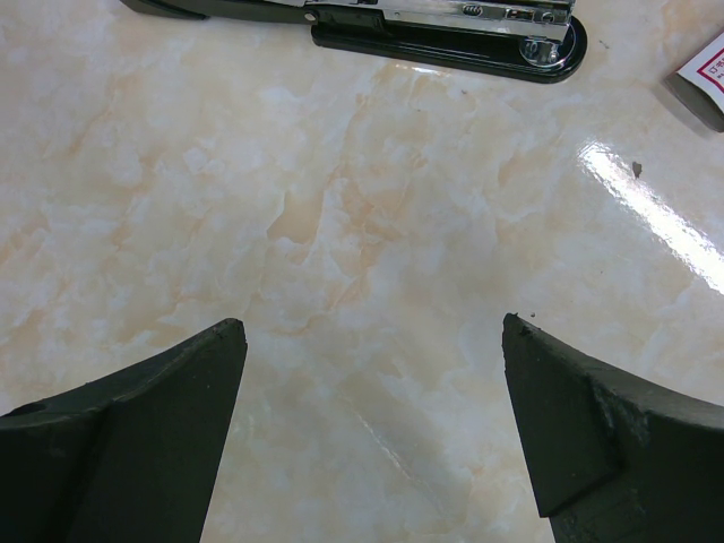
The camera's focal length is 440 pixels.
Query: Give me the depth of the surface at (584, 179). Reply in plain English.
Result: Around 0.233 m.
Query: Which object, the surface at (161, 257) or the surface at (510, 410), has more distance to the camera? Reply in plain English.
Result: That would be the surface at (161, 257).
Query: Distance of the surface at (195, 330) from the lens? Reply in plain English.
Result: The camera is 0.275 m from the surface at (195, 330).
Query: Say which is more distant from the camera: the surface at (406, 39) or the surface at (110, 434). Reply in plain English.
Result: The more distant is the surface at (406, 39).
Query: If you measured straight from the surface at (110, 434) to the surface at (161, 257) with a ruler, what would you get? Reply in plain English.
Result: They're about 0.227 m apart.
